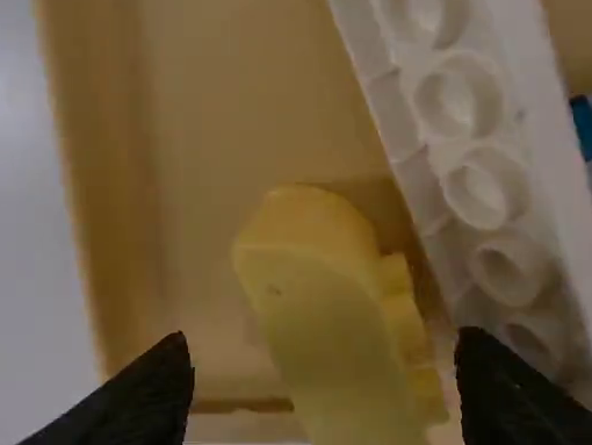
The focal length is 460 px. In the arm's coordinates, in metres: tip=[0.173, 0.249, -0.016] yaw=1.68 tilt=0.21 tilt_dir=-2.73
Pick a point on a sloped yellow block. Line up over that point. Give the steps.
Sloped yellow block: pixel (322, 313)
Where the gripper would land: (325, 354)
Offset right in the picture ~ 0.001 m
Offset up in the picture ~ 0.019 m
Picture right, in the arm's axes = (cos(yaw), sin(yaw)) = (cos(1.68), sin(1.68)) = (-0.109, 0.994)
Picture up, in the arm's axes = (-sin(yaw), cos(yaw)) = (-0.994, -0.109)
Move = offset right * picture right + offset up * picture up = 0.001 * (-0.109, 0.994) + 0.019 * (-0.994, -0.109) = (-0.019, -0.001) m
Goal = tip + move = (0.173, 0.249) + (-0.019, -0.001) = (0.154, 0.248) m
Length of the move = sqrt((-0.019)**2 + (-0.001)**2) = 0.019 m
Lined up before the move (within 0.02 m)? 0.019 < 0.02, so yes
